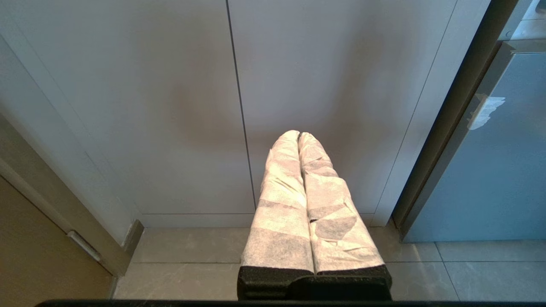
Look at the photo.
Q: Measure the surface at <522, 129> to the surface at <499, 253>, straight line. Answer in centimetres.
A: I'd say 63 centimetres.
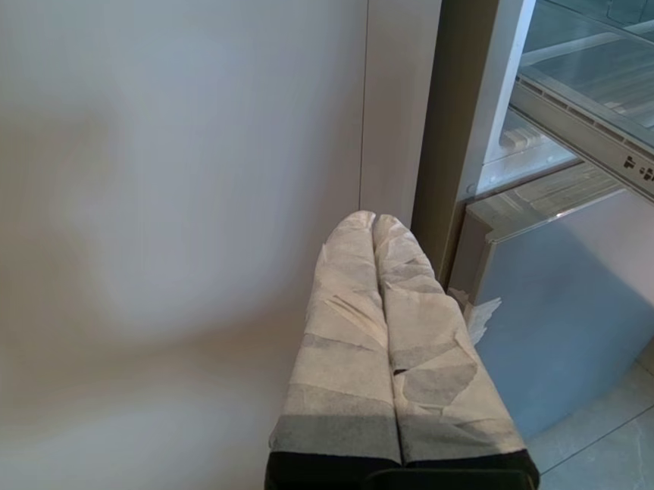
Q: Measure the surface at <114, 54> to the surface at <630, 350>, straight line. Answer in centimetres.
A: I'd say 110 centimetres.
